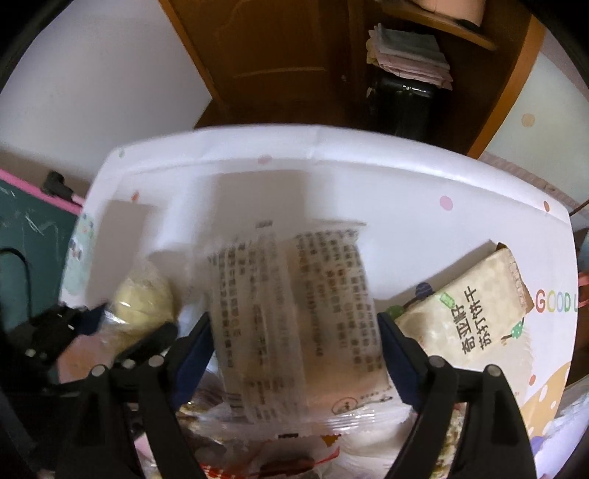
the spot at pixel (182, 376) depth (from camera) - 7 centimetres
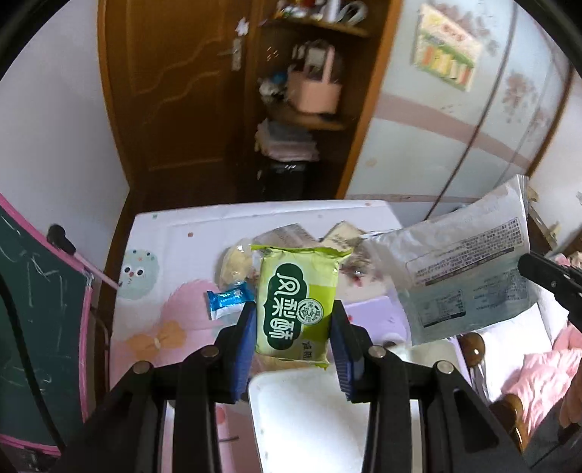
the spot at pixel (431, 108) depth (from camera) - 77 centimetres
